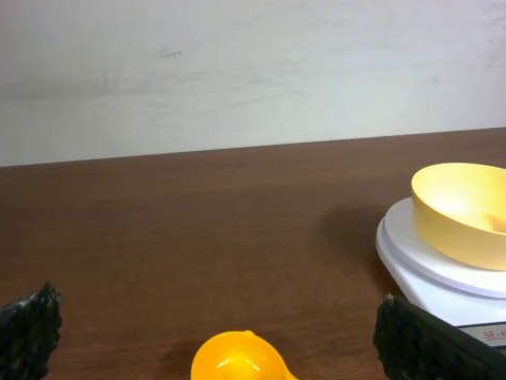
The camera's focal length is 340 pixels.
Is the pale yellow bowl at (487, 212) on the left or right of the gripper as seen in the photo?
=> Right
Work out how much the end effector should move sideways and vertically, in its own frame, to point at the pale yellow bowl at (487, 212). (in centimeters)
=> Right 26.0 centimeters, down 9.4 centimeters
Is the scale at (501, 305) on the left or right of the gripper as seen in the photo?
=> Right
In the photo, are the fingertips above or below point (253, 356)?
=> Above
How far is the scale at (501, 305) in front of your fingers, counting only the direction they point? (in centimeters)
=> 12.8 centimeters
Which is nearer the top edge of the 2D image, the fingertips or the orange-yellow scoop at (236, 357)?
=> The fingertips
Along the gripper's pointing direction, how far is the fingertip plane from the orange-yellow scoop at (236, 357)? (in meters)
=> 0.091 meters
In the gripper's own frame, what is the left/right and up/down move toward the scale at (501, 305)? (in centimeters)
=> Right 21.8 centimeters, down 12.5 centimeters
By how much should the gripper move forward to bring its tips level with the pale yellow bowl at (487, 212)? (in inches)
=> 8.7 inches
